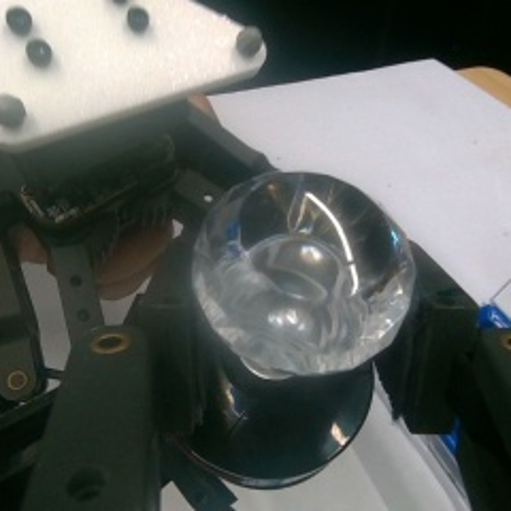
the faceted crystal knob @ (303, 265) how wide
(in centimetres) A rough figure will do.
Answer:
Just about 4cm.
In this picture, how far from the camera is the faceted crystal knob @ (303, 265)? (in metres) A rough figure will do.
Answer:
About 0.09m.
